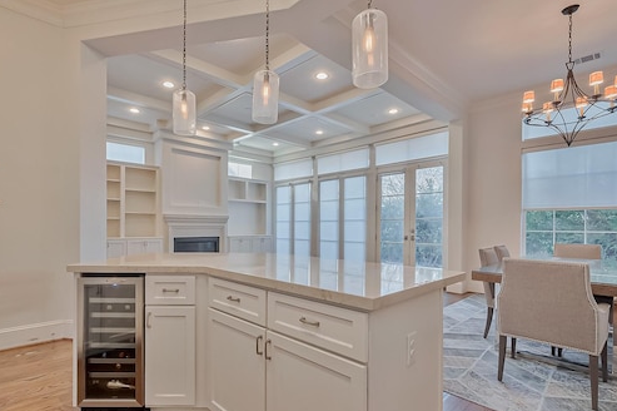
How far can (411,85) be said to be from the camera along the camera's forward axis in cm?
419

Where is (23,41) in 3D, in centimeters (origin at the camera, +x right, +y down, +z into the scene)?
(-261, -148, 300)

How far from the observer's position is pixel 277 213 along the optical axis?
29.2 feet

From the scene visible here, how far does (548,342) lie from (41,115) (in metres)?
4.47

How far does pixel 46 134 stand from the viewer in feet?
9.98

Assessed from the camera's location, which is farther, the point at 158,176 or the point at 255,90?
the point at 158,176

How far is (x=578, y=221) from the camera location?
184 inches

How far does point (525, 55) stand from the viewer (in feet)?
13.5

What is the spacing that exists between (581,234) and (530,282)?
3.18 meters

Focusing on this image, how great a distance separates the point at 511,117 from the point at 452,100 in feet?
3.12

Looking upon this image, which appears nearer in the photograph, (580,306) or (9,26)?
(580,306)

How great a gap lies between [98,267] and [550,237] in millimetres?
5479

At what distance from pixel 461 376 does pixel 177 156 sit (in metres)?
5.54

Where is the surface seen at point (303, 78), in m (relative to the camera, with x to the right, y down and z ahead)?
(-0.08, -1.64, 4.51)

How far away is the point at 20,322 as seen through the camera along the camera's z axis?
2830mm

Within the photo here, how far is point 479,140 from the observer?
555 centimetres

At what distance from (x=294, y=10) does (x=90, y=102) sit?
2.09m

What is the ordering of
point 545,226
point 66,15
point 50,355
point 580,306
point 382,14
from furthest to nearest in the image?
point 545,226 > point 66,15 > point 50,355 > point 580,306 > point 382,14

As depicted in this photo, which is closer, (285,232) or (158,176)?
(158,176)

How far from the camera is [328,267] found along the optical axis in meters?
1.85

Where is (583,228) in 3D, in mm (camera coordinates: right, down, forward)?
(3578, 324, 4621)

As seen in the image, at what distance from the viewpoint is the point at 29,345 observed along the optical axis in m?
2.83

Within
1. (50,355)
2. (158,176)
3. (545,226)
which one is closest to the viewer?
(50,355)
